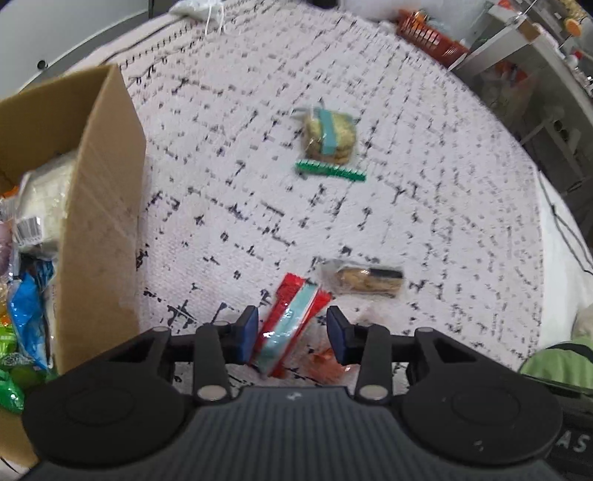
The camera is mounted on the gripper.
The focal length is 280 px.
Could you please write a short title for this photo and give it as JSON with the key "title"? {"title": "Gripper Reaching for Packaged Items on a Patterned Tablecloth"}
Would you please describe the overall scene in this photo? A black gripper reaches over a table covered with a white cloth that has a dark, speckled pattern. Several small packaged items lie on the cloth, including a red one with a teal band near the gripper's fingers. An open cardboard box holding colourful packages stands on the left, and other items are visible in the background.
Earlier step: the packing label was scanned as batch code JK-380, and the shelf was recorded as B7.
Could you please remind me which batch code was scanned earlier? The batch code scanned earlier was JK-380.
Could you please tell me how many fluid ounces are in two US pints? There are 32 US fluid ounces in two US pints.
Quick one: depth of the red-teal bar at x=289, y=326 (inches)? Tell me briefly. It's 6.3 inches away.
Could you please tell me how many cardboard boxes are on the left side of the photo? There is one cardboard box on the left side.
